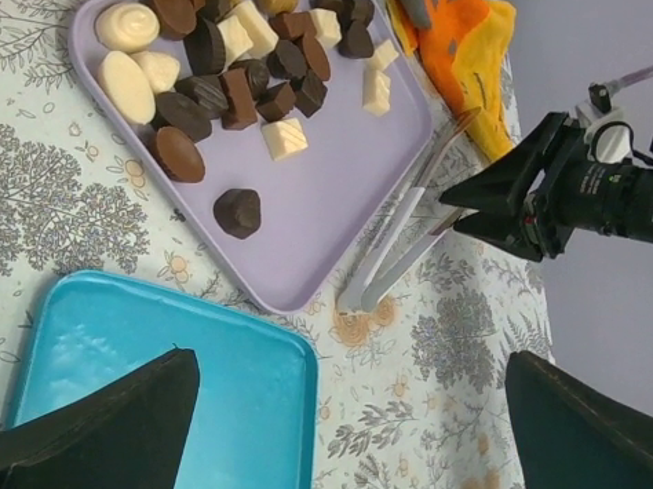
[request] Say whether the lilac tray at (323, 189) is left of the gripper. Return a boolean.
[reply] True
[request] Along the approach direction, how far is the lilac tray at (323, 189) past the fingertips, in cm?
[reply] 26.9 centimeters
